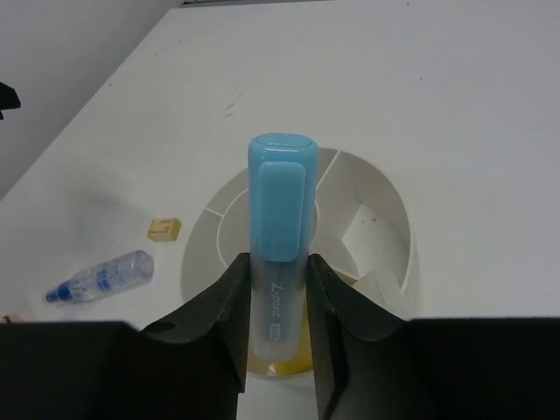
Compared with the right side of the image, does the left side show more or less of the yellowish eraser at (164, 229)? -> more
If you ran np.flipud on the photo, which side would the yellowish eraser appear on, left or right? -> left
